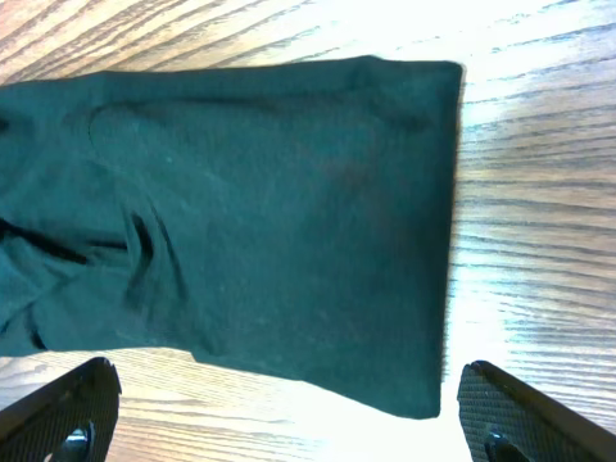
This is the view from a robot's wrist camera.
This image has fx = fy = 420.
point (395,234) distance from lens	193 millimeters
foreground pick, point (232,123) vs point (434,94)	Point (434,94)
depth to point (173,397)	317 millimeters
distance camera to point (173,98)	217 millimeters
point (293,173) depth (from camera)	198 millimeters
